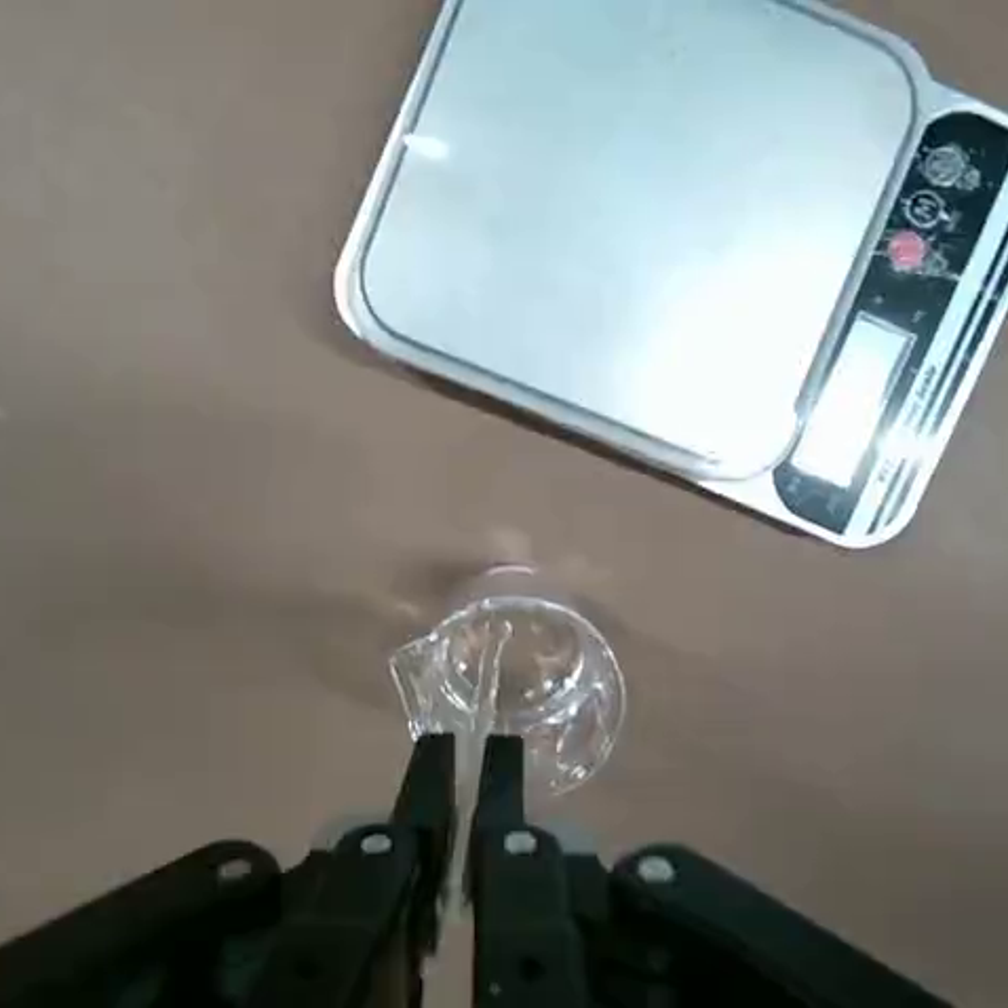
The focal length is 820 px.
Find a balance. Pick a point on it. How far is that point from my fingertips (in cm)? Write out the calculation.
Where the fingertips would meet: at (472, 779), depth ≈ 15.6 cm
Balance: at (703, 228), depth ≈ 24.6 cm
Ahead = object depth − fingertip depth = 24.6 − 15.6 = 9.0 cm
Right of the fingertips ≈ 6.5 cm
Down from the fingertips ≈ -13.7 cm
Total distance = √(ahead² + right² + down²) = √(9.0² + 6.5² + (-13.7)²) = 17.6 cm
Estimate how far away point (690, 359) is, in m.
0.25
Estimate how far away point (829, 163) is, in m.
0.24
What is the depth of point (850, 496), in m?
0.27
